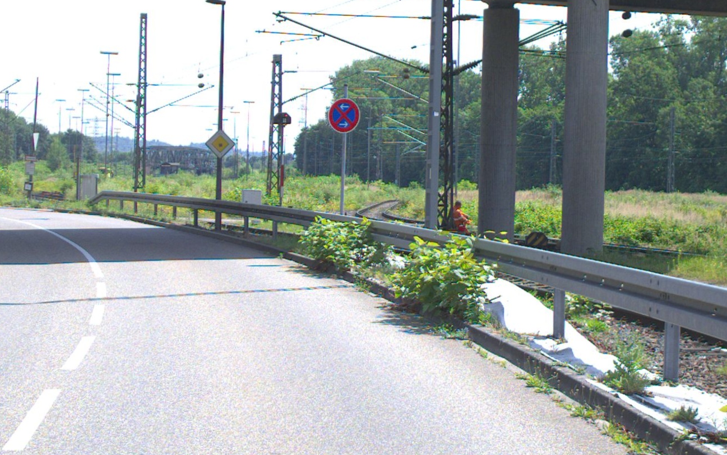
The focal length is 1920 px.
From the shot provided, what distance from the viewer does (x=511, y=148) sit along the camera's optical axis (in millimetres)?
52501

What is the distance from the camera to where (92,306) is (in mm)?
21794

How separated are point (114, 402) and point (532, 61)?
40.8 metres

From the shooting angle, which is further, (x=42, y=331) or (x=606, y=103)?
(x=606, y=103)

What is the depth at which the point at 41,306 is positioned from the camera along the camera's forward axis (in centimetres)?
2178

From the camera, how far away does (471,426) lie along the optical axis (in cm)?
1161

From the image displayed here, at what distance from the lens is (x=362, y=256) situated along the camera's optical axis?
28207 mm

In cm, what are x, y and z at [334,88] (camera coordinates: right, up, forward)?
(-49, 236, 3292)

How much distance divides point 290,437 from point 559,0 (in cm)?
4411

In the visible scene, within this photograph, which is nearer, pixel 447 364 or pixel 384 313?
pixel 447 364

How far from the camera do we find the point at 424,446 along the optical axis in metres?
10.8

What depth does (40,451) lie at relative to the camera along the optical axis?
10.6 meters

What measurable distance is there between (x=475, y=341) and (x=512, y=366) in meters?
2.08

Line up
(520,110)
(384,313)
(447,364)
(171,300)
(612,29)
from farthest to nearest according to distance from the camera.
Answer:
(520,110), (612,29), (171,300), (384,313), (447,364)

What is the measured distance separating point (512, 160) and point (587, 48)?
23.6 feet

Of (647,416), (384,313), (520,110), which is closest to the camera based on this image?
(647,416)

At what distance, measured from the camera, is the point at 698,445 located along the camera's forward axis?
1011cm

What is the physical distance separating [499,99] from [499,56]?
1.17m

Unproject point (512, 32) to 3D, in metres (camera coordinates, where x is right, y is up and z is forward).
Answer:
(4.06, 5.29, 52.40)

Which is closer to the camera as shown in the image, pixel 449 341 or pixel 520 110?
pixel 449 341

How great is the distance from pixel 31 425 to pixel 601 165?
34954 mm

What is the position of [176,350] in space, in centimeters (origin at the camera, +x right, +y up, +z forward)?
(-161, -105, 1656)

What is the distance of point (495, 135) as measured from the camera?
52.7 m
